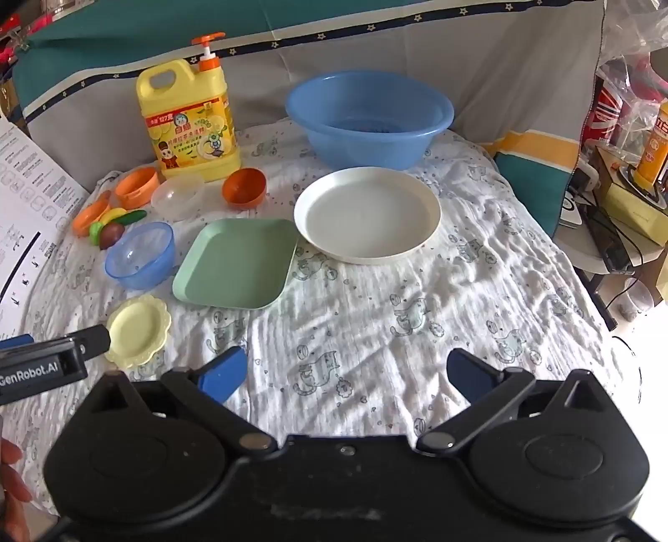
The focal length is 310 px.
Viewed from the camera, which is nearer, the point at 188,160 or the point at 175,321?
the point at 175,321

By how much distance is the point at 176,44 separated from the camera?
435 mm

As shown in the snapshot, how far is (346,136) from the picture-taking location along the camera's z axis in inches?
15.14

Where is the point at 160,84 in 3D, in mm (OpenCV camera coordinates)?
(-386, -401, 470)

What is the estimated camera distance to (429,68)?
0.501 meters

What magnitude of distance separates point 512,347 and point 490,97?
1.716 feet

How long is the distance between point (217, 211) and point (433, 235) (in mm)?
312

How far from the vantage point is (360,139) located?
384 millimetres

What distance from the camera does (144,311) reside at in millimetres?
316

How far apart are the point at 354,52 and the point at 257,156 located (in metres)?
0.281

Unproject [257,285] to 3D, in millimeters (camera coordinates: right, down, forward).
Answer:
(-100, 11, 341)

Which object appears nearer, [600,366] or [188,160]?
[600,366]

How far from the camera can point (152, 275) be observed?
0.320m

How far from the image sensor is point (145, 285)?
32.6 centimetres

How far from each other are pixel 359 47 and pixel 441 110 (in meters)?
0.211

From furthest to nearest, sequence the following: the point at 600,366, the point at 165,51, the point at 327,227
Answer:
the point at 165,51 > the point at 327,227 > the point at 600,366

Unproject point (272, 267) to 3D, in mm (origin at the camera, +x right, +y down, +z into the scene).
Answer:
(-86, -10, 357)

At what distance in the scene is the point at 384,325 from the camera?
29.9 cm

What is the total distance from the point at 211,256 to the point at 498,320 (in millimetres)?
350

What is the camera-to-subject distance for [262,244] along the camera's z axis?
1.250 feet

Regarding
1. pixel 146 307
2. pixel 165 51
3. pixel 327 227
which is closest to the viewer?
pixel 146 307

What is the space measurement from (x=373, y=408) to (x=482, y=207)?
0.317m

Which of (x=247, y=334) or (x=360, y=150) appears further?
(x=360, y=150)
